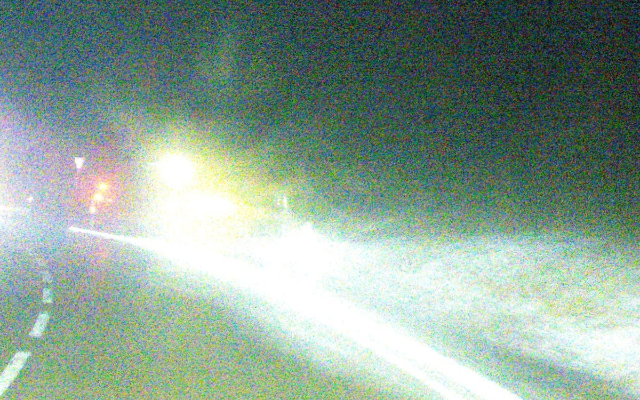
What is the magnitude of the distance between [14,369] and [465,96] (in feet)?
82.8

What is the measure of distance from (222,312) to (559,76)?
17718mm

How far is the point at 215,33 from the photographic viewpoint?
5720 cm

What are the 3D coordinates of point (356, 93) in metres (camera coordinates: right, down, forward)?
(1.01, -2.98, 51.51)

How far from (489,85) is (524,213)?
237 inches

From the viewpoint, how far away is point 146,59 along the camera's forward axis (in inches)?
2249

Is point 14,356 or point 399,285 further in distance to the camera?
point 399,285

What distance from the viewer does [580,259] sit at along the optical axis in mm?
25863

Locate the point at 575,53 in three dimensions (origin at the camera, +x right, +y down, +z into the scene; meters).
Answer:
(5.08, -2.90, 36.50)

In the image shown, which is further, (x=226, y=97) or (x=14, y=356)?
(x=226, y=97)

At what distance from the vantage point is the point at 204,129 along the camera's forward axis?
57.4 m

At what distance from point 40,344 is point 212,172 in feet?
109

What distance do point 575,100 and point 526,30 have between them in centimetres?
250

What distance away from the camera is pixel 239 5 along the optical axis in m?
51.5

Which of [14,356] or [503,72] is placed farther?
[503,72]

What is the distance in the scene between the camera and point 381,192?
4439cm

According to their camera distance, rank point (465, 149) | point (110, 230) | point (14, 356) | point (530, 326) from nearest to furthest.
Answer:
point (14, 356) → point (530, 326) → point (465, 149) → point (110, 230)

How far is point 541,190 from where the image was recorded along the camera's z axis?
34133 mm

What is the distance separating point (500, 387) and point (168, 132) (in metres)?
43.5

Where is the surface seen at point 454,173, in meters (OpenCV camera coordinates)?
(2.86, -0.57, 39.02)

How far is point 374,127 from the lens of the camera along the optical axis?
5165cm

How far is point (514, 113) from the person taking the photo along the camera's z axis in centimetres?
4049

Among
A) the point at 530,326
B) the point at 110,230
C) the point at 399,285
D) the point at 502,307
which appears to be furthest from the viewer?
the point at 110,230
